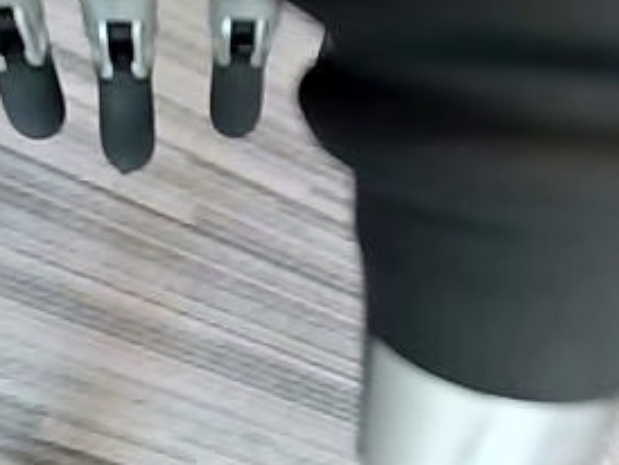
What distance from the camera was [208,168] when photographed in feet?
1.954

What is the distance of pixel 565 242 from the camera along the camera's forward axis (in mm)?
90

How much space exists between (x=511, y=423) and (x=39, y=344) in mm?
482

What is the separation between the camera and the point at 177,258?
576mm

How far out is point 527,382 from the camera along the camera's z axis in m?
0.112

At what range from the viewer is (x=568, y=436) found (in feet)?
0.391

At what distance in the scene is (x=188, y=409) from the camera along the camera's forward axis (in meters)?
0.572

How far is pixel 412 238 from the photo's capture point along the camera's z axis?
0.276ft

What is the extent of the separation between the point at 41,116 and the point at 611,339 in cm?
13.7

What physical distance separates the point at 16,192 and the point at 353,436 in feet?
1.217

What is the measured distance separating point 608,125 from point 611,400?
1.98 inches

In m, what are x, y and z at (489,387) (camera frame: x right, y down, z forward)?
(0.028, 0.025, 0.114)

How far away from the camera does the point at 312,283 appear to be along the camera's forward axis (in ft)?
2.066

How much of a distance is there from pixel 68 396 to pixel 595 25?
0.528 metres

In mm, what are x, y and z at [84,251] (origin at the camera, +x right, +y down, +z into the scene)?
(-186, 15, 544)

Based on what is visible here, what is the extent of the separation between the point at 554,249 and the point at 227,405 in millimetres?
527

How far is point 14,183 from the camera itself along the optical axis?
20.64 inches

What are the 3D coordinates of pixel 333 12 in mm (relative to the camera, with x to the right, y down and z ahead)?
(2, -23, 73)
